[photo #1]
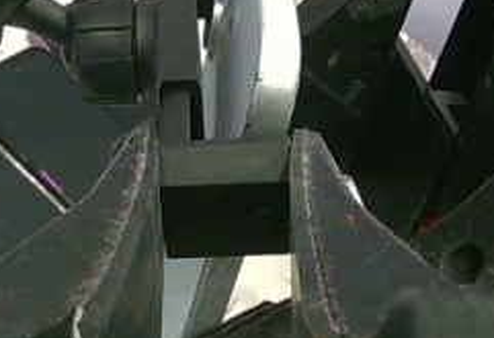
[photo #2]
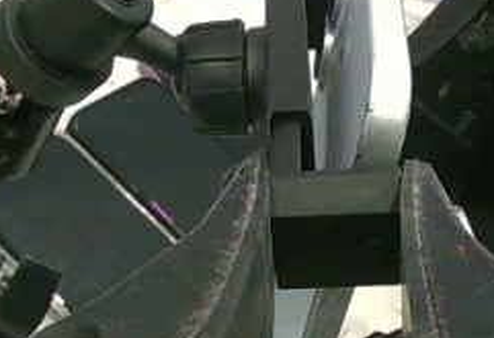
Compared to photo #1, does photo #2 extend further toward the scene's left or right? left
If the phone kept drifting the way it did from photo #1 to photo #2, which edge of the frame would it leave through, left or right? right
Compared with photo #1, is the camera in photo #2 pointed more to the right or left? left
